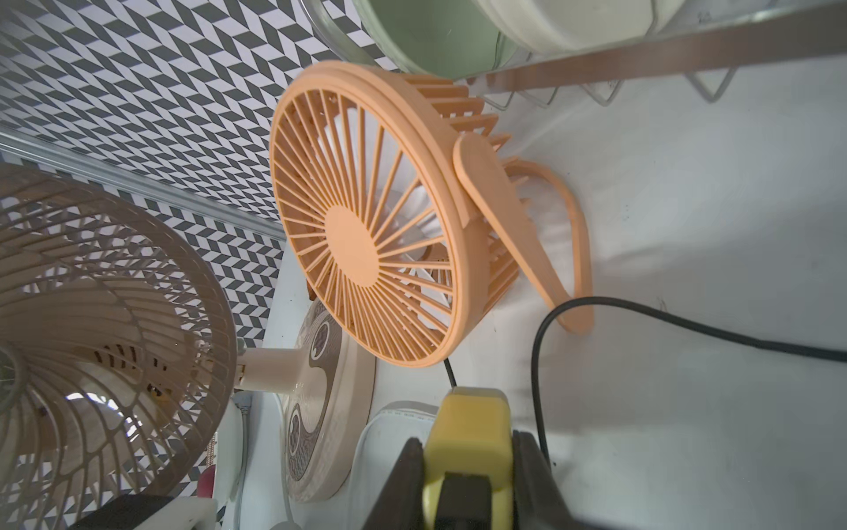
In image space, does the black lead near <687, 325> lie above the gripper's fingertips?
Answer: Yes.
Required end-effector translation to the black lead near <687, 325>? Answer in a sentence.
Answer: The black lead near <687, 325> is 0.087 metres to the right, 0.024 metres up and 0.025 metres forward.
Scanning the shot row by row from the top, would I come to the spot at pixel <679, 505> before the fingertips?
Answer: No.
